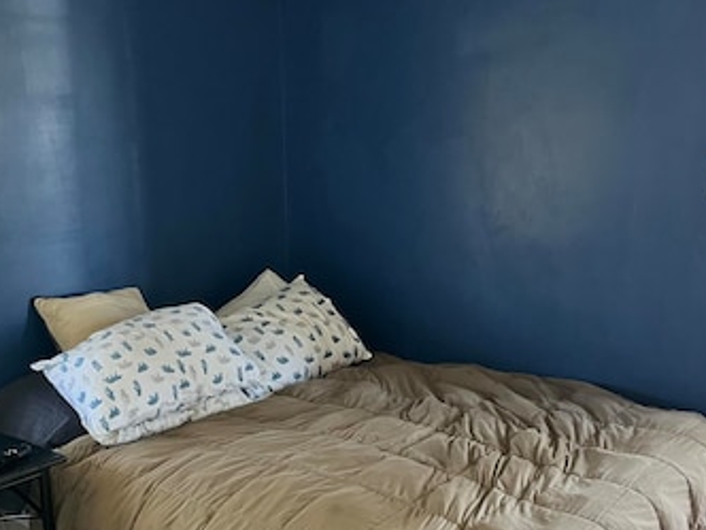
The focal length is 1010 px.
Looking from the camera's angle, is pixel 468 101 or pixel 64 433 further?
pixel 468 101

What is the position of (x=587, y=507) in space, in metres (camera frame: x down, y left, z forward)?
(0.60, -0.58, 2.47)

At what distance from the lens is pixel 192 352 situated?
3.21m

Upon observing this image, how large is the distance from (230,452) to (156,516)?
0.94ft

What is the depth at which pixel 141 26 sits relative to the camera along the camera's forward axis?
3683mm

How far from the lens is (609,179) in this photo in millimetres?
3357

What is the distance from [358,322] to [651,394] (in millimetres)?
1289

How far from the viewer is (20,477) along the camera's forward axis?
2751 millimetres

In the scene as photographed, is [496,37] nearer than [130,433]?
No

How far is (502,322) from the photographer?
3.71 m

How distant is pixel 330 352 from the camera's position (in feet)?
12.0

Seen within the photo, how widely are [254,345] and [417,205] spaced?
0.87m

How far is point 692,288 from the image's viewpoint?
10.6ft

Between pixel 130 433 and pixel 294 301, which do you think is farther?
pixel 294 301

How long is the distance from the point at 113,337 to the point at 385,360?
1097mm

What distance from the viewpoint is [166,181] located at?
12.6 ft

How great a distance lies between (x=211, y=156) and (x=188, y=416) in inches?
47.9

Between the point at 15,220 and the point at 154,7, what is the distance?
95 cm

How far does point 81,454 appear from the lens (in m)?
2.96

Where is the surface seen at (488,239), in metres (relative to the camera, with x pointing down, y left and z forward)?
(-0.09, -0.50, 3.70)

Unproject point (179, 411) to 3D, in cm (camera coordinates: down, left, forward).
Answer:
(45, 53, 312)
